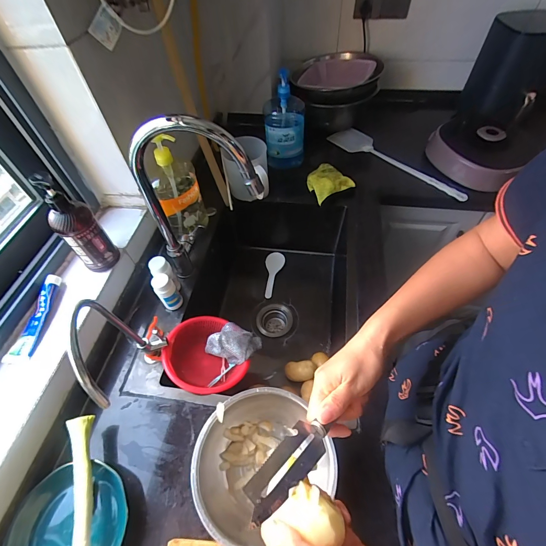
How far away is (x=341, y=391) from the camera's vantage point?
0.321 m

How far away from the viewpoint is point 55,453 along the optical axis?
525 millimetres

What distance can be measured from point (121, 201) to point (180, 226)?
15.3 centimetres

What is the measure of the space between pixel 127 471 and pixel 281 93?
919 mm

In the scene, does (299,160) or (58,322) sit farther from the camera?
(299,160)

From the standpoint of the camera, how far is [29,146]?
1.915 feet

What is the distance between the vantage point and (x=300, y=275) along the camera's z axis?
0.959 meters

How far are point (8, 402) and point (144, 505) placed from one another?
0.280m

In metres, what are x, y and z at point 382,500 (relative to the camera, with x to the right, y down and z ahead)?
(0.168, 0.349, 0.466)

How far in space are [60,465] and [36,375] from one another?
0.495 ft

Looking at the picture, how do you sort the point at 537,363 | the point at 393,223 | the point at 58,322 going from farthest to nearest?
the point at 393,223, the point at 58,322, the point at 537,363

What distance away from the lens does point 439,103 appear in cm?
121.5

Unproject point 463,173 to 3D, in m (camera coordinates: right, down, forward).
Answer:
(0.558, -0.292, 0.889)

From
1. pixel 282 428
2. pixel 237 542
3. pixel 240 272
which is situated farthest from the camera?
pixel 240 272

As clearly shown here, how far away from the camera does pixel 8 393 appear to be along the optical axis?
50.4 centimetres

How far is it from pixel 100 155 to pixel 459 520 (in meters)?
0.819

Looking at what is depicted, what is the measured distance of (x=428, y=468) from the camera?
345mm

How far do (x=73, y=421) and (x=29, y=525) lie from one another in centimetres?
13.7

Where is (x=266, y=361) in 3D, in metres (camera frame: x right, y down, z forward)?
(-0.024, 0.353, 1.213)

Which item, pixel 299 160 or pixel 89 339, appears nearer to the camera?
pixel 89 339

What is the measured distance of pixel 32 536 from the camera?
0.434 metres

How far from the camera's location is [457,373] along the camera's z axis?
1.053ft

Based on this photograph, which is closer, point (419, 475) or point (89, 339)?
point (419, 475)
